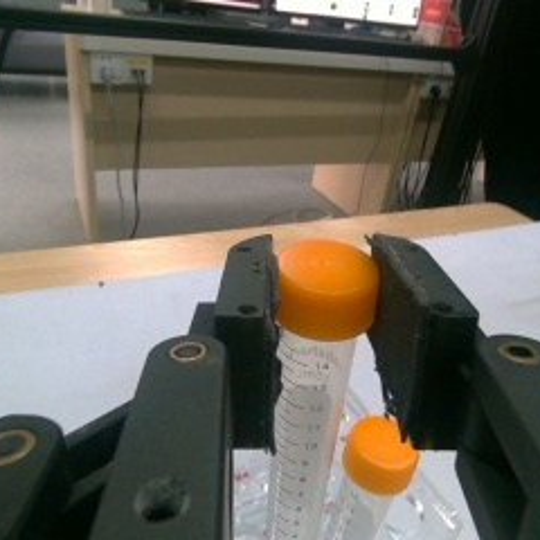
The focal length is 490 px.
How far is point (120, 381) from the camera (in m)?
0.313
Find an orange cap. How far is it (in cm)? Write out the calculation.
Location: (379, 457)
Edges: (346, 442), (415, 469)
Size in the image = √((415 - 346)² + (469 - 442)²) = 74 px
Real size ≈ 2.0 cm
Distance from the camera = focal length · real size / size in the image = 490 · 2.0 / 74 = 13.2 cm
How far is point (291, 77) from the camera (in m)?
1.581
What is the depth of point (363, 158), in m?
1.829
